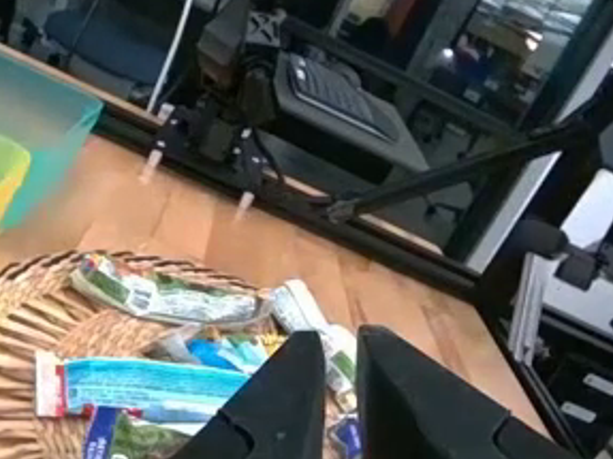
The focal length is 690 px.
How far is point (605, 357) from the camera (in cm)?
82.0
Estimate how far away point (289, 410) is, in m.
0.074
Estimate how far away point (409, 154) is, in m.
1.099
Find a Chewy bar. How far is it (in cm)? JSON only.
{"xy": [163, 299], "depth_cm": 44.1}
